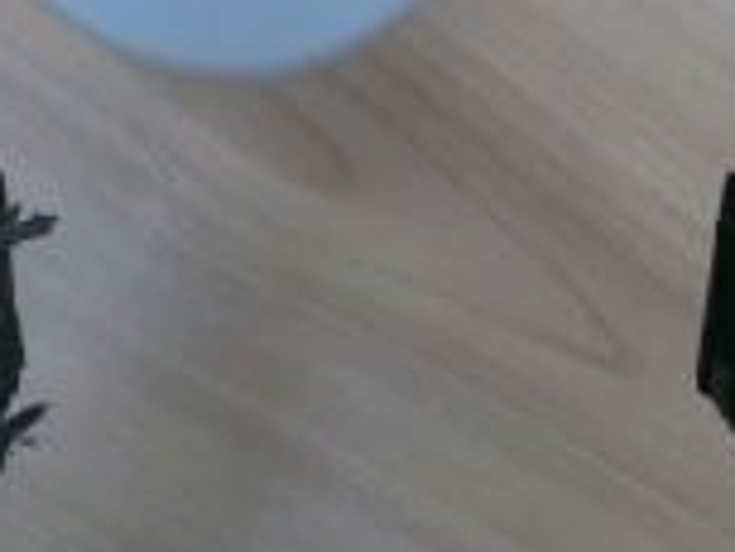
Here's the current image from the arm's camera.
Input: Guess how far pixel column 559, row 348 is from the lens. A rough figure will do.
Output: 15 cm.
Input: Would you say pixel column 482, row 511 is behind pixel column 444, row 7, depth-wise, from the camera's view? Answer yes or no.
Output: Yes.
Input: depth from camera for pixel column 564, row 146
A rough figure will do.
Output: 14 cm.
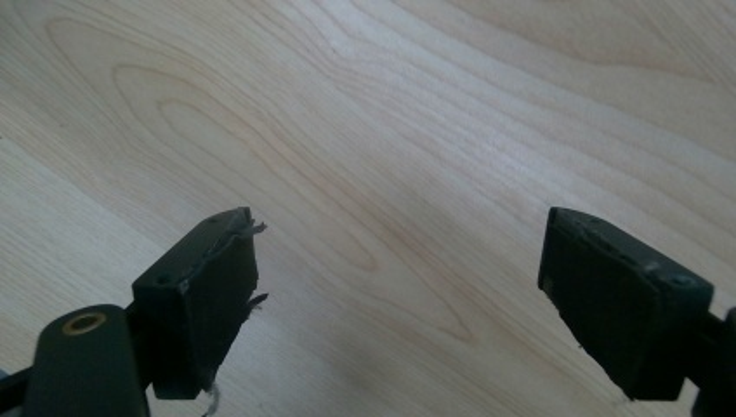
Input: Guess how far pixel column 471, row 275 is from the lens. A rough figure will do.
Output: 15 cm.
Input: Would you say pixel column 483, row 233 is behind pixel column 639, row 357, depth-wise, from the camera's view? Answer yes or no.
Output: Yes.
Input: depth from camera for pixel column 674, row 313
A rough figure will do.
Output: 6 cm.
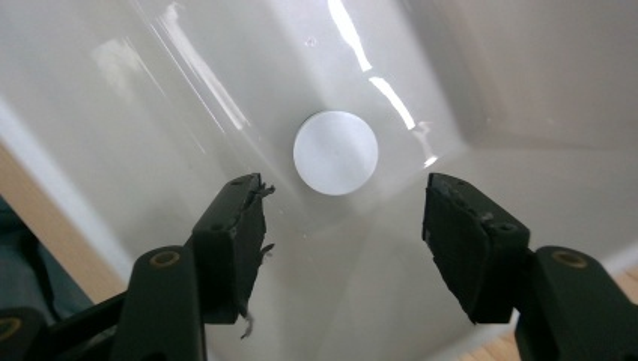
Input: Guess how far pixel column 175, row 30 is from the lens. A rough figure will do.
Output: 19 cm.
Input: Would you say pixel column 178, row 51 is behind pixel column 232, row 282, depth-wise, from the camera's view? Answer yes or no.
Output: Yes.
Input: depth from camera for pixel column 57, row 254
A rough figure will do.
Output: 22 cm.
